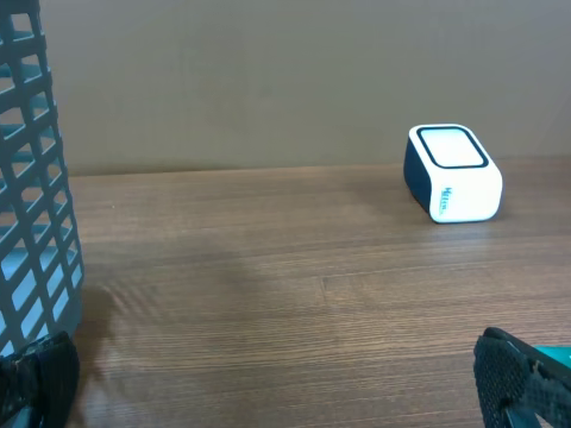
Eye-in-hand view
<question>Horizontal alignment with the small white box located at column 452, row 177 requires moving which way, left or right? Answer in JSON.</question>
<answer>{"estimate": "right"}</answer>
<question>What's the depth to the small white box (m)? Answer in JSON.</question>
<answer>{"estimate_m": 0.448}</answer>
